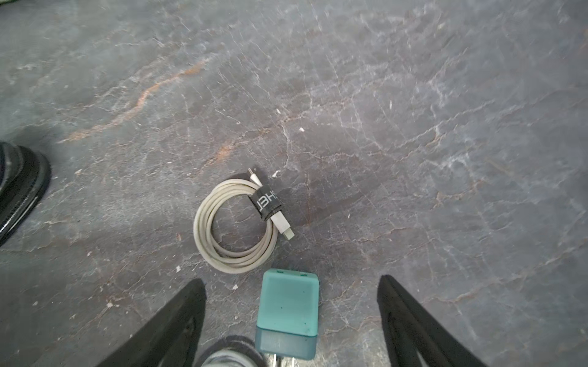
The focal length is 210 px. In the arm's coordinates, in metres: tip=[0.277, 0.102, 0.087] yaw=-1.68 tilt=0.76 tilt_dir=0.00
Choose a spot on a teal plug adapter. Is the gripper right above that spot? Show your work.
Teal plug adapter: at (288, 313)
Spot straight below the gripper: (298, 277)
Error right in the image ≈ -0.007 m
Error up in the image ≈ -0.021 m
Image right, in the arm's axes = (cos(yaw), sin(yaw)) = (cos(-1.68), sin(-1.68)) = (-0.109, -0.994)
Image up, in the arm's axes = (-sin(yaw), cos(yaw)) = (0.994, -0.109)
Move = error right × image right + error up × image up = -0.007 × (-0.109, -0.994) + (-0.021) × (0.994, -0.109) = (-0.020, 0.009) m
New position = tip + move = (0.277, 0.102) + (-0.020, 0.009) = (0.257, 0.111) m
Length of the move = √((-0.020)² + 0.009²) = 0.022 m
Lined up (within 0.02 m)? 0.022 ≥ 0.02, so no
